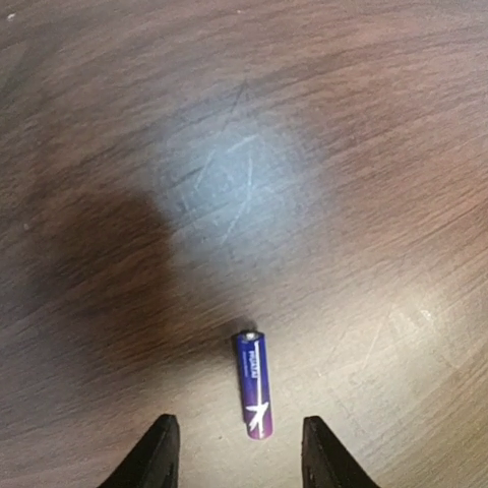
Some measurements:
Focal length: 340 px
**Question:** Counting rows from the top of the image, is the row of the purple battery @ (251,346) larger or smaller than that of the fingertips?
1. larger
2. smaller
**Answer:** 2. smaller

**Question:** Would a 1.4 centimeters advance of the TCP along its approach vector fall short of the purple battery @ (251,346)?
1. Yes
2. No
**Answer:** 1. Yes

